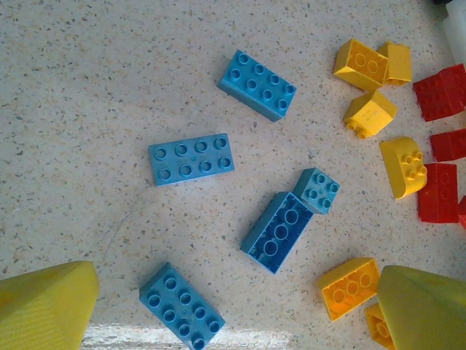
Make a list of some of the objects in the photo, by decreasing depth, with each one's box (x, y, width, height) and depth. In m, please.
1. red toy brick: [459, 196, 7, 33]; 0.332 m
2. red toy brick: [430, 128, 36, 34]; 0.307 m
3. red toy brick: [414, 64, 52, 58]; 0.302 m
4. yellow toy brick: [378, 42, 34, 43]; 0.300 m
5. red toy brick: [418, 163, 41, 60]; 0.295 m
6. yellow toy brick: [379, 136, 48, 63]; 0.288 m
7. yellow toy brick: [333, 39, 55, 52]; 0.275 m
8. yellow toy brick: [343, 90, 55, 49]; 0.274 m
9. yellow toy brick: [365, 303, 31, 47]; 0.274 m
10. yellow toy brick: [315, 257, 64, 64]; 0.256 m
11. blue toy brick: [293, 168, 47, 46]; 0.255 m
12. blue toy brick: [218, 50, 78, 72]; 0.240 m
13. blue toy brick: [241, 192, 72, 81]; 0.237 m
14. blue toy brick: [149, 133, 85, 53]; 0.219 m
15. blue toy brick: [140, 263, 85, 87]; 0.209 m

